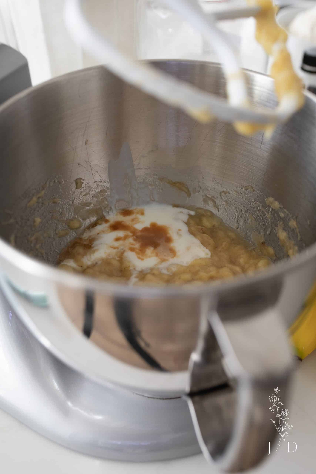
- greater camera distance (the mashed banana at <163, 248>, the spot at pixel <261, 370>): The mashed banana at <163, 248>.
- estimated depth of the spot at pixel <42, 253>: 46.0 cm.
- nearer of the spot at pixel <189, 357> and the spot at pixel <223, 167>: The spot at pixel <189, 357>.
